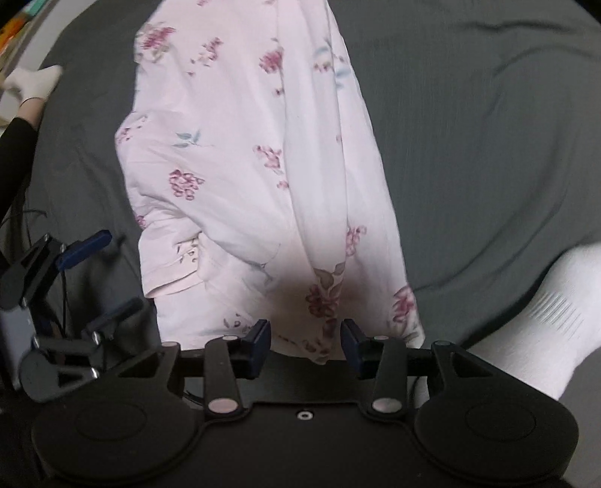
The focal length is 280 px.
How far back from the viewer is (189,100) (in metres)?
0.14

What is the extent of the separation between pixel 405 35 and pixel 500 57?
0.263ft

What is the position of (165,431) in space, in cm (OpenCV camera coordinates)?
(-2.8, 3.4, 4.4)

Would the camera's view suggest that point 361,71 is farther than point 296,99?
Yes

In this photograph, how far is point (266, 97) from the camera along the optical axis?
136 mm

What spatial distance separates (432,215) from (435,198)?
11mm

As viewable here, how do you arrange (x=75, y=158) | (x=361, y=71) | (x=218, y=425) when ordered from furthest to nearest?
(x=75, y=158), (x=361, y=71), (x=218, y=425)

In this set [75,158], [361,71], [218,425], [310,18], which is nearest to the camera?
[218,425]

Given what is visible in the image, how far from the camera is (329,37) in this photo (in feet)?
0.42

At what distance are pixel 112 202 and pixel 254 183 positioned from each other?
0.18m

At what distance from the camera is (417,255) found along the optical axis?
155 mm

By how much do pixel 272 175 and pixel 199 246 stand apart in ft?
0.20

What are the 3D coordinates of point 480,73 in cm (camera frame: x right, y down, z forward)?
(13.0, -13.7, 14.2)

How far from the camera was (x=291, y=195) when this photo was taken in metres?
0.14

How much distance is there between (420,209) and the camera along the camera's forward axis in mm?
156

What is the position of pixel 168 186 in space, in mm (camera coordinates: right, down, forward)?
(-78, -43, 146)

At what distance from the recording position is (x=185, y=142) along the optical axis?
145mm

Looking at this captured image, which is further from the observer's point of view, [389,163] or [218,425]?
[389,163]

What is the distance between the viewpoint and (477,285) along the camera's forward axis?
0.14m

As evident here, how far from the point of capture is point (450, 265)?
0.489 feet

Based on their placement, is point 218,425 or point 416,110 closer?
point 218,425

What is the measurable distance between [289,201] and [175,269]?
0.08 meters

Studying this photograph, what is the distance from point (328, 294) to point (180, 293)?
0.292 feet
